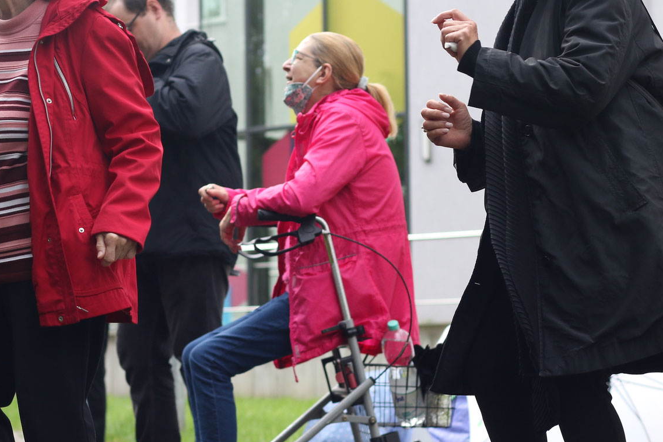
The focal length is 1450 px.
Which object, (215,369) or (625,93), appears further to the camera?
(215,369)

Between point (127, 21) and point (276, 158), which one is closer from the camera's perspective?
point (127, 21)

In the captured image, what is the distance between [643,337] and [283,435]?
264 cm

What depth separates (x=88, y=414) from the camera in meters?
4.02

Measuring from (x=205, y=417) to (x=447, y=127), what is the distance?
7.19ft

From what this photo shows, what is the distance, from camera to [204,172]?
6.67 meters

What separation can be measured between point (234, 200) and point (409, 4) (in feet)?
49.7

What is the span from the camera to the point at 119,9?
690 centimetres

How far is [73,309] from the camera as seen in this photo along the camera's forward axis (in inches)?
151

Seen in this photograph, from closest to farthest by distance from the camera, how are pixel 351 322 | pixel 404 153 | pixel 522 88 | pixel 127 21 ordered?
1. pixel 522 88
2. pixel 351 322
3. pixel 127 21
4. pixel 404 153

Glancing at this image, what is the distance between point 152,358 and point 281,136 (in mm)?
14554

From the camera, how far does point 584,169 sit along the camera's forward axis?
151 inches

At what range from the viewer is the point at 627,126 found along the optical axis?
12.6ft

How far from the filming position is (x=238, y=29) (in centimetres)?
2159

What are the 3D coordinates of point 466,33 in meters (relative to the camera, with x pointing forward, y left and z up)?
(3.86, -0.36, 0.50)

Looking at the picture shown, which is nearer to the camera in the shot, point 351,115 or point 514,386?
point 514,386

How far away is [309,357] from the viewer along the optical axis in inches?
224

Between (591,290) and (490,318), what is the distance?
526 millimetres

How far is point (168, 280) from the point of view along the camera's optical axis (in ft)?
21.6

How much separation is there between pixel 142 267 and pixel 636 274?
3.36m

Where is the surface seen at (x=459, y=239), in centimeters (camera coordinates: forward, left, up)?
(1551, -136, -19)

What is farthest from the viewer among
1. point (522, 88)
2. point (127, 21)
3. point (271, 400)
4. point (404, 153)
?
point (404, 153)

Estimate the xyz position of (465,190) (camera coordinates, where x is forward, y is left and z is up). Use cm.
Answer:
(1959, -180, 41)
